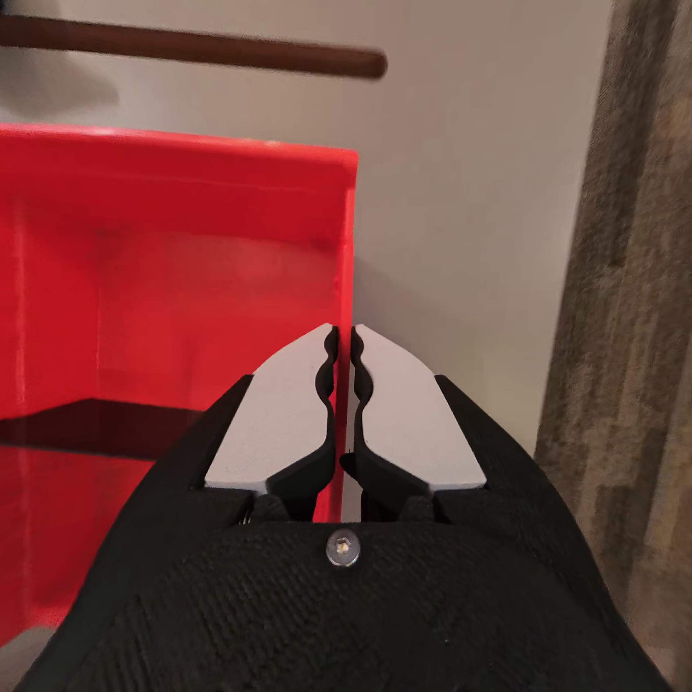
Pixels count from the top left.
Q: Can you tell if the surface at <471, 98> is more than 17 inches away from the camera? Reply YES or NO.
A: NO.
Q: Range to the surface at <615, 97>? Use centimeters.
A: Approx. 85.4 centimeters.
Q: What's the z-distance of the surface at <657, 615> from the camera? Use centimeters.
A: Approx. 103.2 centimeters.
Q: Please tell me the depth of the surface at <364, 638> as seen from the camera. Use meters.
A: Approx. 0.041 meters.
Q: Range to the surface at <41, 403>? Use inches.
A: Approx. 7.7 inches.
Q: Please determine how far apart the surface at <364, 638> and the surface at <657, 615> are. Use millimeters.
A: Approx. 1745 millimeters.
